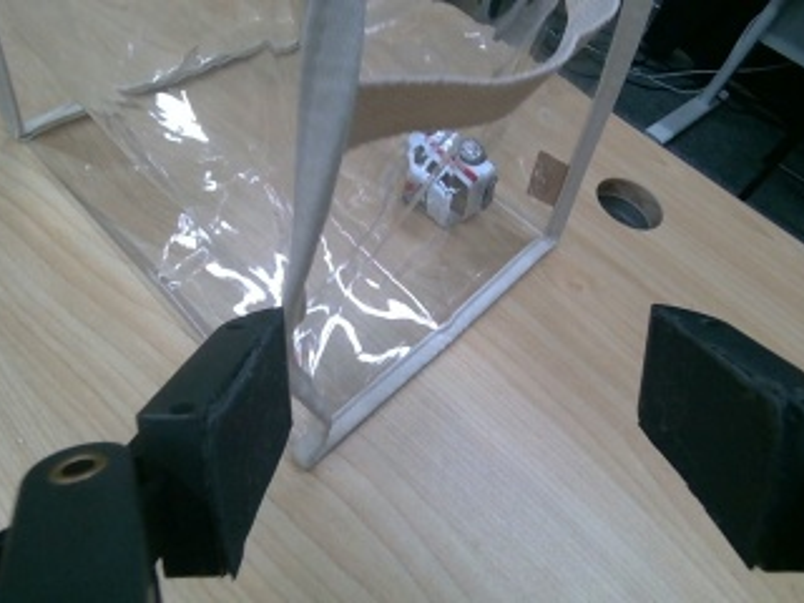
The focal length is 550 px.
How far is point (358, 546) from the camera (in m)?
0.216
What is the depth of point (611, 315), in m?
0.313
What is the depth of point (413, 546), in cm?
22.1
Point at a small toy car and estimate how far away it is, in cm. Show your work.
Pixel: (450, 179)
Endpoints: (407, 175), (494, 183)
Apparent size = sqrt((494 - 407)**2 + (183 - 175)**2) = 87 px
Real size ~ 5.0 cm
Depth = focal length * real size / apparent size = 550 * 5.0 / 87 = 31.6 cm
